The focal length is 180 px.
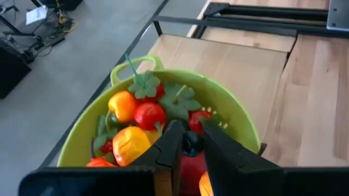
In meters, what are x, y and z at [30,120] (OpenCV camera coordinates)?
(-1.333, 0.191, 1.596)

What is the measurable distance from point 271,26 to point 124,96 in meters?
0.448

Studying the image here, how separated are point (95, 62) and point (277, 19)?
177.2 cm

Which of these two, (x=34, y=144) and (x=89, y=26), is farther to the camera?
(x=89, y=26)

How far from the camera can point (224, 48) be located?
256 mm

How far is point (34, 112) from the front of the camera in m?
1.638

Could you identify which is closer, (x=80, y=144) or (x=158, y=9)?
(x=80, y=144)

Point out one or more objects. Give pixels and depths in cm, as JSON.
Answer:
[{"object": "small dark berry", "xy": [192, 142], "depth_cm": 9.3}]

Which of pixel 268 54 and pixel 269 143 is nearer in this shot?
pixel 268 54

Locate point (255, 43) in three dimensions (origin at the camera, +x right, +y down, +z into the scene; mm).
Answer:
(199, -140, 439)

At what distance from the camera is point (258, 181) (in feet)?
0.150

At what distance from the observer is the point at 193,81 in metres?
0.153

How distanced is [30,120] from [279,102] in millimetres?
1988

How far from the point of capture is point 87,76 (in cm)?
173.2

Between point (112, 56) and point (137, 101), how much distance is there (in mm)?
1817

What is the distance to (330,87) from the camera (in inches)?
13.36

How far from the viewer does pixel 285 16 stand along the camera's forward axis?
0.449 metres

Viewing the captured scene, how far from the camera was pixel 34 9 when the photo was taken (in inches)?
104.20
